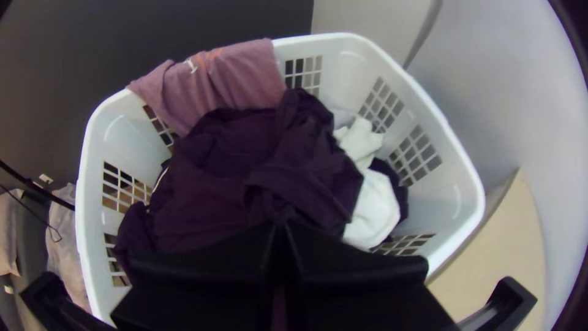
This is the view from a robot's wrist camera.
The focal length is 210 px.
ok so the bunched dark garment at pixel 214,159 and the point at 135,65, which one is further away from the camera in this shot
point at 135,65
Depth to the point at 376,196, please. Give it in centimeters. Just the number.
23.3
How far is the point at 392,178 from where the picture was taken? Give it in centimeters. Just the number.
37.8
What's the difference between how far the point at 159,46 is and how far the point at 418,106 is from the camera? Give it in centimeters. Just the number.
38.9
distance camera the point at 133,49
Give it in centimeters. Just the number.
61.4
the depth at the point at 251,152? Give it in centimeters. Just the number.
32.7
Not the pixel distance, the real one: how far is the point at 135,65 from the bunched dark garment at pixel 214,159? Give it in centimeters. Just the number.
77.1
